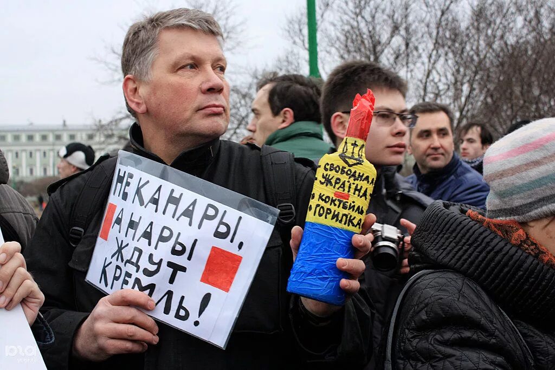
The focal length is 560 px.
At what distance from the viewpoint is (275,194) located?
2.16m

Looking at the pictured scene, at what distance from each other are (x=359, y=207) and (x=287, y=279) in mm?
504

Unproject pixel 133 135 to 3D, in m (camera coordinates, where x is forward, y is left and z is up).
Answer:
(2.49, 0.64, 0.22)

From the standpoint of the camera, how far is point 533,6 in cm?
1232

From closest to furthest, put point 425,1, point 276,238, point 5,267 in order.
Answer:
point 5,267 < point 276,238 < point 425,1

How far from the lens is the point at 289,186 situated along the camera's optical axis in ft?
7.12

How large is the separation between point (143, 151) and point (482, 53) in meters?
13.6

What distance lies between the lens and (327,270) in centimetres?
178

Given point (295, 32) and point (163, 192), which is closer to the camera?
point (163, 192)

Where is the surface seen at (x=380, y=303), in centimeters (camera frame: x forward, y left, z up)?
(294, -54, -62)

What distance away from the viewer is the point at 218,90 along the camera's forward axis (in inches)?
93.3

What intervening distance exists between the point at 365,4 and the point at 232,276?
46.0 feet

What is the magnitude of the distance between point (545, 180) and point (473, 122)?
5.66 m

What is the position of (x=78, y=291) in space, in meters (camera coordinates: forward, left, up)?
(2.18, 0.77, -0.41)

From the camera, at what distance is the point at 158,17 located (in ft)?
8.07

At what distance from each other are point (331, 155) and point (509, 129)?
3.02 m

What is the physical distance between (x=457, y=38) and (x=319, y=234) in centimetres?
1398

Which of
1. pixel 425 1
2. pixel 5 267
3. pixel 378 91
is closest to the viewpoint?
pixel 5 267

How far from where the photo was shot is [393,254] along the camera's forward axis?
2.12 metres

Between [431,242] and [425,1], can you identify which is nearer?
[431,242]

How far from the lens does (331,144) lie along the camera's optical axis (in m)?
3.96

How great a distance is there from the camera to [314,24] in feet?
23.7

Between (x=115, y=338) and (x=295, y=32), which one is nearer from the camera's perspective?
(x=115, y=338)
